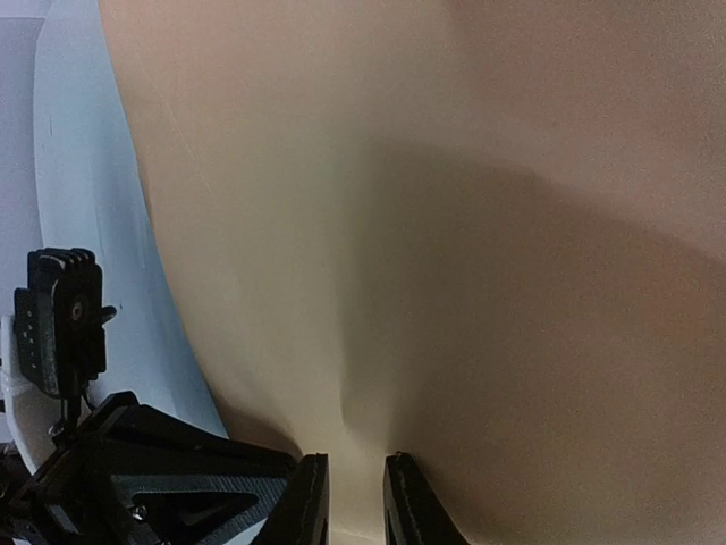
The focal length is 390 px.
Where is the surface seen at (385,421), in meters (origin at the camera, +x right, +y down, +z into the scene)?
(0.008, 0.041, 0.103)

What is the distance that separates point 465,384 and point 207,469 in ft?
0.338

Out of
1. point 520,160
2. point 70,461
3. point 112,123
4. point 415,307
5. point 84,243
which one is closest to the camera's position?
point 520,160

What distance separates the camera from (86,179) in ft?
0.802

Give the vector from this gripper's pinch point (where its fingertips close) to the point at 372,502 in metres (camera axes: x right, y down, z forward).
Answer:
(0.004, 0.026, 0.023)

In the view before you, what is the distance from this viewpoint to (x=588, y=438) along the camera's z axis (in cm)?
6.9

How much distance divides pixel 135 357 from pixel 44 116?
35.2 centimetres

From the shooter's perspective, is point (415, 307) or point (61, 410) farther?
point (61, 410)

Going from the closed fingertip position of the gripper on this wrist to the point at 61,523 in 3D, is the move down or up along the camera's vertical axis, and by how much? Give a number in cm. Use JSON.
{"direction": "down", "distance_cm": 4.0}

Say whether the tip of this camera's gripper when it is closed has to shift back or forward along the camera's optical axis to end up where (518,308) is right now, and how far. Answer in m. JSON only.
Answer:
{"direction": "back", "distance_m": 0.018}

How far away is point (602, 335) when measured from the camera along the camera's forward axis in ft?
0.216

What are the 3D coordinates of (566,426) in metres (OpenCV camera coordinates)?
(0.046, 0.033, 0.071)

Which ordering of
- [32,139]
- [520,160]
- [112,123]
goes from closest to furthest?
[520,160]
[112,123]
[32,139]

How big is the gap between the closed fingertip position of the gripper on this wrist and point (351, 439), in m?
0.022

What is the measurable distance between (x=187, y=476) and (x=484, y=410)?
109 millimetres

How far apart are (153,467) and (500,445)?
4.76 inches

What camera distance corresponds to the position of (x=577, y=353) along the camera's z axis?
0.068 m

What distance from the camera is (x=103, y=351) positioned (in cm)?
14.2

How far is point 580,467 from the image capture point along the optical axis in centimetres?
7.1

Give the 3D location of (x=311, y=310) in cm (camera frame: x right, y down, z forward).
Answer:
(-1.3, 1.1, 11.4)

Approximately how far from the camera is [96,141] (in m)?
0.218

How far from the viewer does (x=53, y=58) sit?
302mm

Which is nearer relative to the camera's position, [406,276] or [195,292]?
[406,276]

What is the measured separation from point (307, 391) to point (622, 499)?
0.322 ft

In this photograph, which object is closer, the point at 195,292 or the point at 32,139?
the point at 195,292

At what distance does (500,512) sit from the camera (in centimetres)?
8.4

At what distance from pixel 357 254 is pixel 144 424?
125mm
